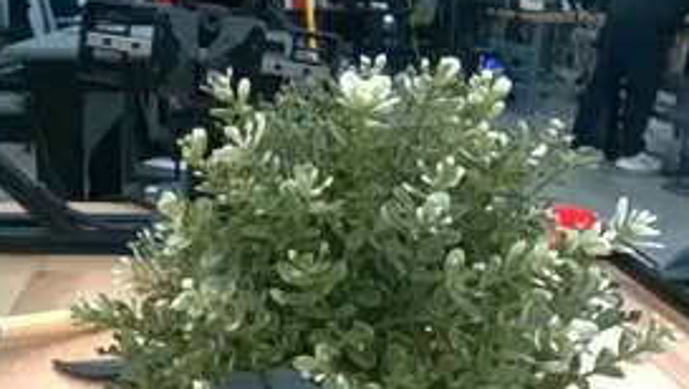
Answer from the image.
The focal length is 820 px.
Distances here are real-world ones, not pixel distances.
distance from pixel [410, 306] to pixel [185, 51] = 0.34 m
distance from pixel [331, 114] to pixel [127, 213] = 0.59 m
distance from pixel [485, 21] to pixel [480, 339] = 5.51 m
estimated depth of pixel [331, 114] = 0.26 m
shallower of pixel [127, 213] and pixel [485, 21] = Pixel [127, 213]
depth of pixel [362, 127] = 0.25 m
